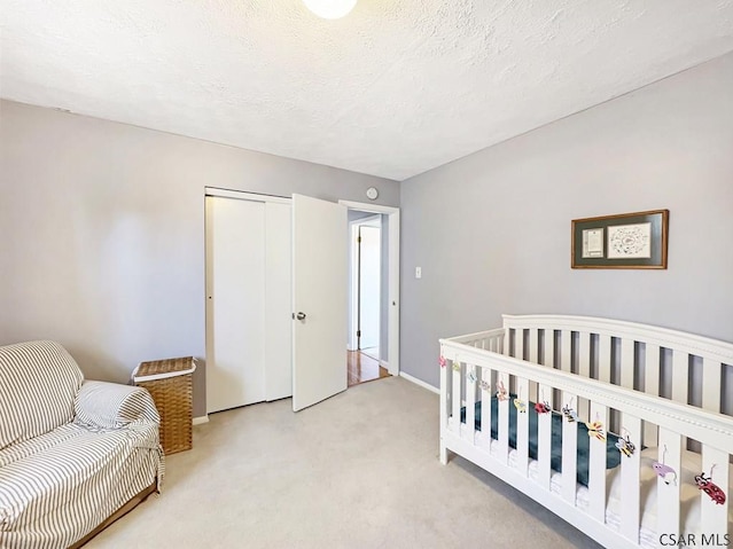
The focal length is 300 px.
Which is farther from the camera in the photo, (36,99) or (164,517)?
(36,99)

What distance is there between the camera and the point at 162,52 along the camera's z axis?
4.69ft

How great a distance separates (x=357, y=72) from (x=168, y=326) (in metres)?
2.22

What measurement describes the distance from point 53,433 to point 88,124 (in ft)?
6.40

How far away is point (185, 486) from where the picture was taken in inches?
69.2

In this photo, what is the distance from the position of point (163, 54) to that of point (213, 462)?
7.71 feet

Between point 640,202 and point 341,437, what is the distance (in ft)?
8.11

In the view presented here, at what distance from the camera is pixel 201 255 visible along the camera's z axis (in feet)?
8.03

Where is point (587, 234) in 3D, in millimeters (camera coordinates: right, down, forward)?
(1421, -258, 1933)

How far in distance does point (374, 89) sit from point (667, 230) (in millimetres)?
1780

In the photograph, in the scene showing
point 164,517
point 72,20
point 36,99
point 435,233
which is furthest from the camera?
point 435,233

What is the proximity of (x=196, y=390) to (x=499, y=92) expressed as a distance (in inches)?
120

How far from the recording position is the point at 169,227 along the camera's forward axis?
232 centimetres

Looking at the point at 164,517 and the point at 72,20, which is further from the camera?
the point at 164,517

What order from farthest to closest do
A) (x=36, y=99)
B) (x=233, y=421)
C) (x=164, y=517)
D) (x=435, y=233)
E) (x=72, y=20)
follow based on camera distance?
(x=435, y=233) > (x=233, y=421) > (x=36, y=99) > (x=164, y=517) > (x=72, y=20)

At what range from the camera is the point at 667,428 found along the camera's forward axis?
1082 millimetres

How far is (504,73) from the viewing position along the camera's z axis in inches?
61.9

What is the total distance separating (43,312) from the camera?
1.96 metres

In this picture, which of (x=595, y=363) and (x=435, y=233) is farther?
(x=435, y=233)

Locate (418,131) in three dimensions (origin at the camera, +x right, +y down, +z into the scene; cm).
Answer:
(38, -107, 225)

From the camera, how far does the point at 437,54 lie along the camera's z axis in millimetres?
1439

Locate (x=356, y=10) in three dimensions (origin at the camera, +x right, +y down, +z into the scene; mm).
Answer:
(-42, -1049, 1198)

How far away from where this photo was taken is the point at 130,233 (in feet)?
7.20
